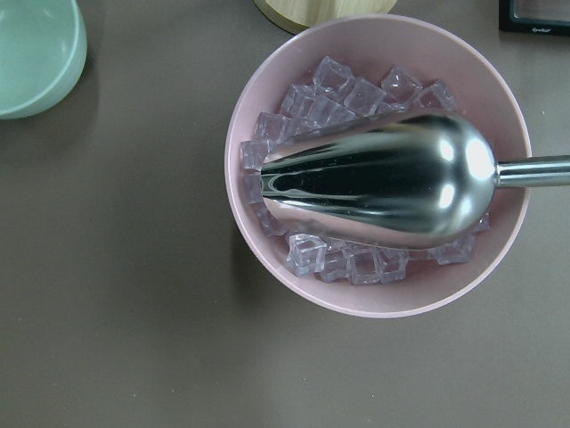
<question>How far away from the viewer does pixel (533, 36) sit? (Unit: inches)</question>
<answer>14.9 inches</answer>
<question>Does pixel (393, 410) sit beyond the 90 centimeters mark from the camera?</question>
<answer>No</answer>
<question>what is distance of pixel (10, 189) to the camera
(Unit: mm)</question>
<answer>361 millimeters</answer>
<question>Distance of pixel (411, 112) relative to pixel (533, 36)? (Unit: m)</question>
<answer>0.207 meters</answer>
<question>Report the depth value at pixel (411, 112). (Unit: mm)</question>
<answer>268 millimeters</answer>
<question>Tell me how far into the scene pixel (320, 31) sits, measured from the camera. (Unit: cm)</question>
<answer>28.0 centimeters</answer>
